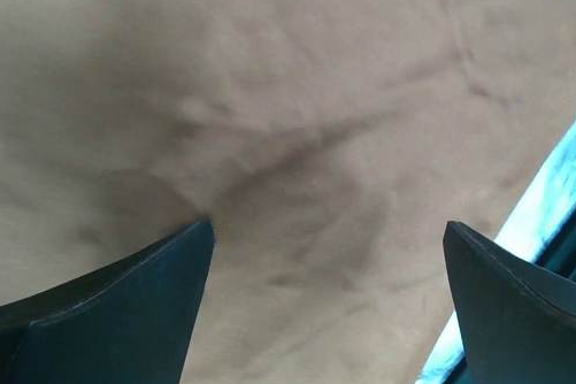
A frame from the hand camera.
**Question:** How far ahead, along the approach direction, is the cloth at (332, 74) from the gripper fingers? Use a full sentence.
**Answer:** For the fingertips to be even with the cloth, the arm must advance 4.7 cm.

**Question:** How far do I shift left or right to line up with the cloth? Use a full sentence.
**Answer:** The lateral move that lines the hand up with the cloth is 0.2 cm right.

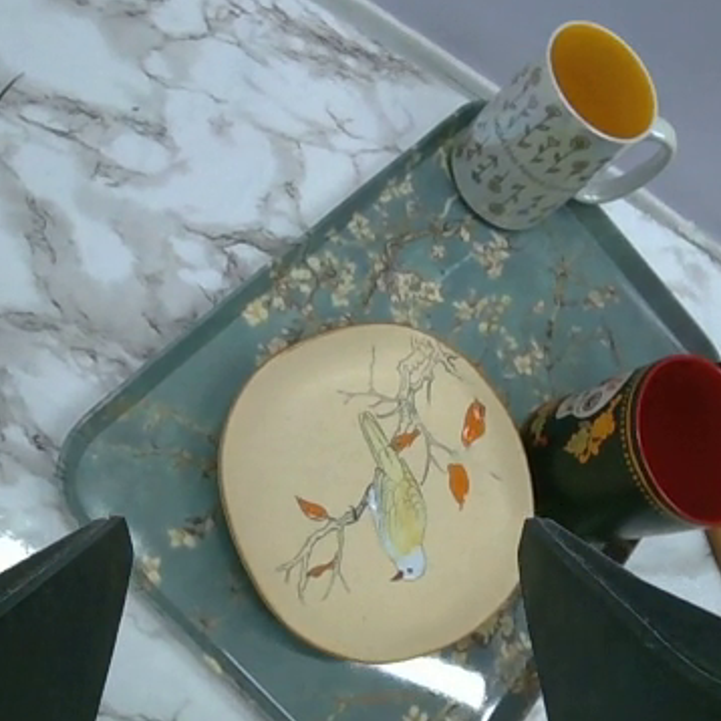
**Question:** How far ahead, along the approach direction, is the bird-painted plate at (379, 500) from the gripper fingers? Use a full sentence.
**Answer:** For the fingertips to be even with the bird-painted plate, the arm must advance 19.7 cm.

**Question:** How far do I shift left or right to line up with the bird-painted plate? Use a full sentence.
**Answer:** The lateral move that lines the hand up with the bird-painted plate is 2.1 cm right.

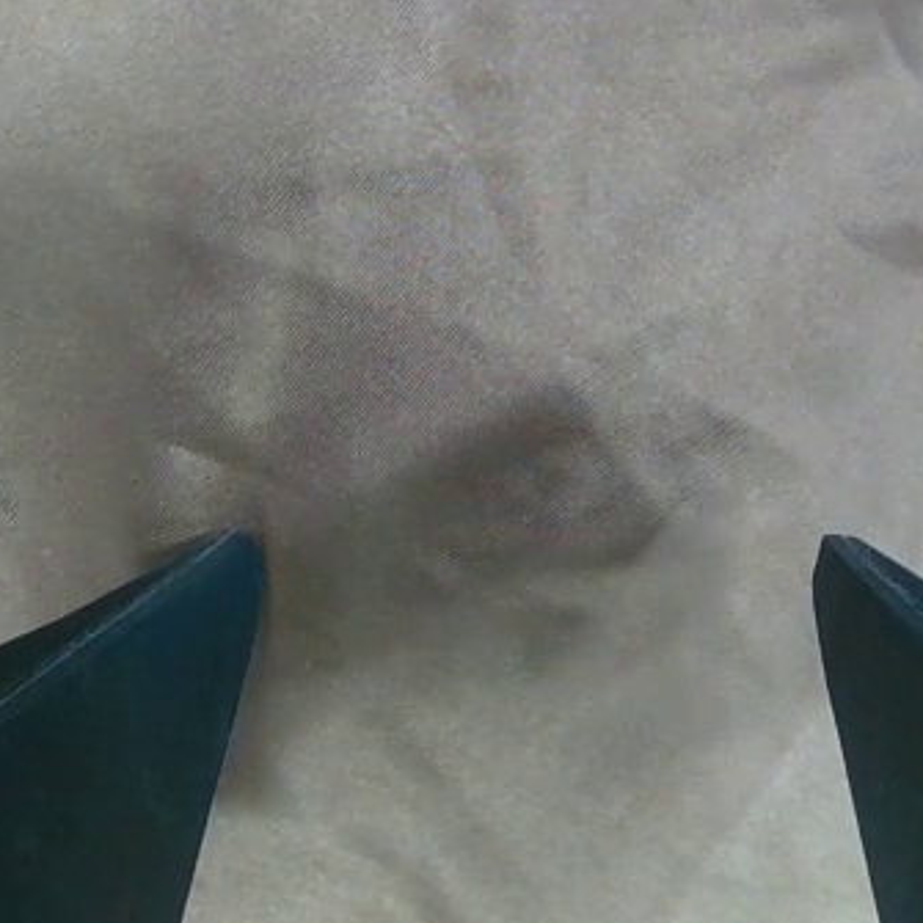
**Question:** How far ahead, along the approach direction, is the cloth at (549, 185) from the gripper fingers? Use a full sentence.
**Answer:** For the fingertips to be even with the cloth, the arm must advance 4.2 cm.

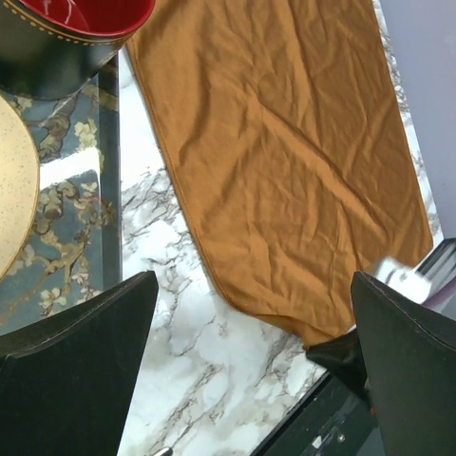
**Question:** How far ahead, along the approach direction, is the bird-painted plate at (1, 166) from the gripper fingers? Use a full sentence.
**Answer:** For the fingertips to be even with the bird-painted plate, the arm must advance 11.7 cm.

